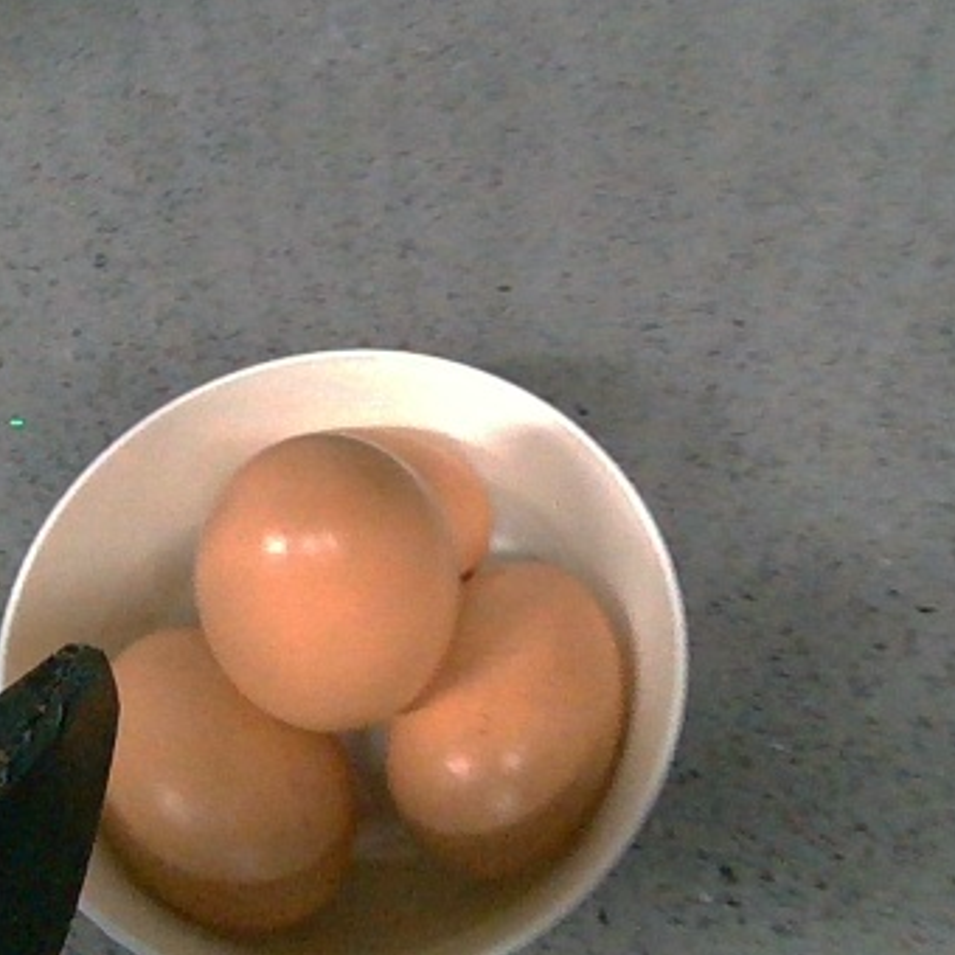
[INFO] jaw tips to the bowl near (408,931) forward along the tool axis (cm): 4.1
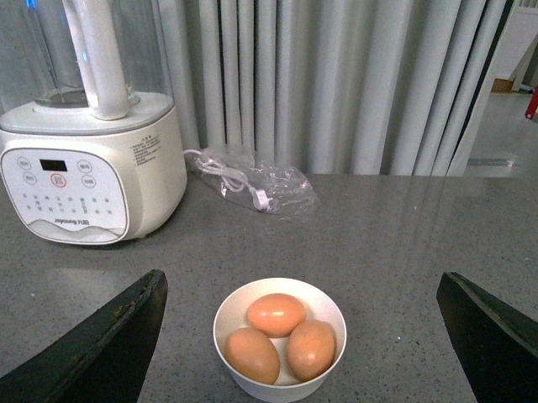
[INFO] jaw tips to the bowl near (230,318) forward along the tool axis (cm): 14.5
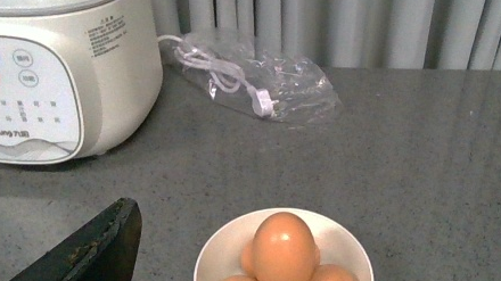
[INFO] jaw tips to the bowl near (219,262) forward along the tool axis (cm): 14.9
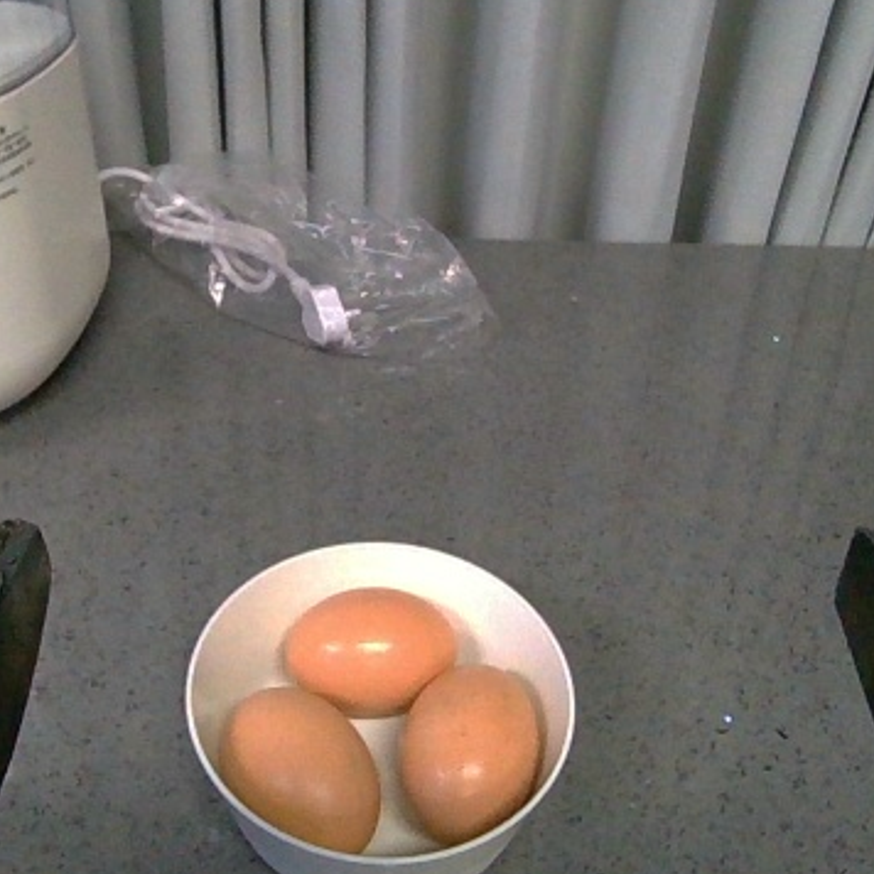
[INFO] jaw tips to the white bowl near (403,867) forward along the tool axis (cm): 7.5
